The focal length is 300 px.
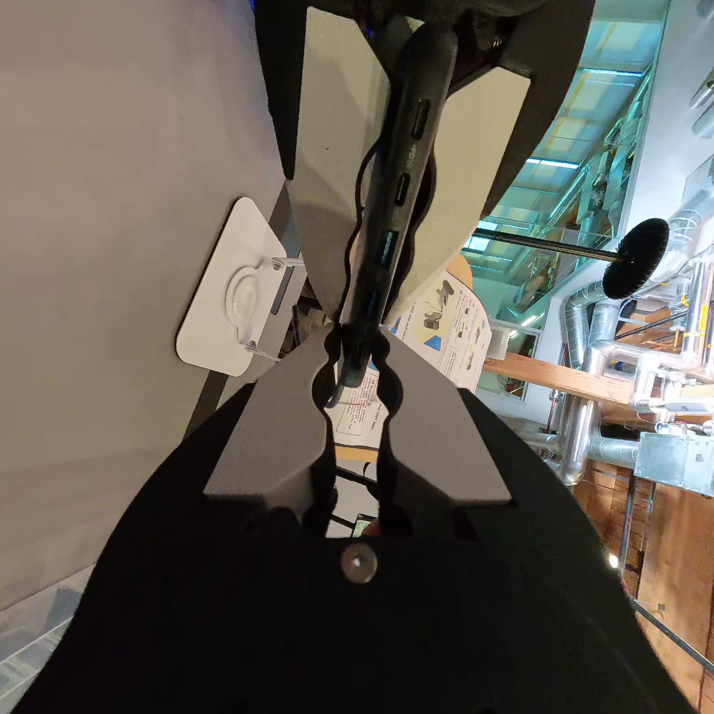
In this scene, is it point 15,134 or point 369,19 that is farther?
point 15,134

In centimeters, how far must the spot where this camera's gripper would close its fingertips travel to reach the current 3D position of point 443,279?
34.5

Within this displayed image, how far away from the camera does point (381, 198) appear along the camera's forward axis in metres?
0.10

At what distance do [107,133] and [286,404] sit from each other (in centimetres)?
28.7

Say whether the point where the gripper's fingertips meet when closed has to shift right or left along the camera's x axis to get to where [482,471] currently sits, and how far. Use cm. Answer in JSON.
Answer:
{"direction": "right", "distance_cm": 2.8}

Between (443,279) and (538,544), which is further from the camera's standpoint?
(443,279)

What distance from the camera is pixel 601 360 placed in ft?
8.76

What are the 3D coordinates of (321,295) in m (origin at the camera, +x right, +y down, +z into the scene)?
(-0.015, -0.025, 0.123)

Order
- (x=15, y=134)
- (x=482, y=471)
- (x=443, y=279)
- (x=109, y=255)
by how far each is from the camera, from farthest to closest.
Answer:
(x=443, y=279)
(x=109, y=255)
(x=15, y=134)
(x=482, y=471)

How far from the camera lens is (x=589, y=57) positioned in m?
4.02

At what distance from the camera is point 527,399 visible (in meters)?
3.75

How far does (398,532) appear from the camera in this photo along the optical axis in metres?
0.41

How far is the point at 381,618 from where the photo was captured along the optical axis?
44mm

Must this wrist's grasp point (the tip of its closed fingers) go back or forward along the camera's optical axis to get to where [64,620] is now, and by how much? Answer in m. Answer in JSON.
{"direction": "forward", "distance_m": 0.099}

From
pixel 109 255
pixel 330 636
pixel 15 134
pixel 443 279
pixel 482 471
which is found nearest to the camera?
pixel 330 636

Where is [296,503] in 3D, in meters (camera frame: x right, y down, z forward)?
(-0.014, 0.033, 0.068)

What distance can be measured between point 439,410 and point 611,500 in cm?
458.7

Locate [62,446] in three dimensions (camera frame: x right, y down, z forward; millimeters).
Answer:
(-254, 77, 258)

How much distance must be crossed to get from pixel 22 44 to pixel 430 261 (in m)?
0.28

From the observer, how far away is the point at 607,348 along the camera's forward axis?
2.68 metres

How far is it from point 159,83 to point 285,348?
2080 millimetres

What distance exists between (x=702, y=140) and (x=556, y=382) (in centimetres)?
263.0

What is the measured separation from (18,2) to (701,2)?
18.354ft

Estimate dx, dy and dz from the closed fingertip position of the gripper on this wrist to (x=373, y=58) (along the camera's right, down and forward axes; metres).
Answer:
(0.004, -0.069, -0.068)

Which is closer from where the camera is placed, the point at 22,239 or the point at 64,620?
the point at 22,239

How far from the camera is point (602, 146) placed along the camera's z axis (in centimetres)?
442.4

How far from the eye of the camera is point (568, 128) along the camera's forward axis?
4957 millimetres
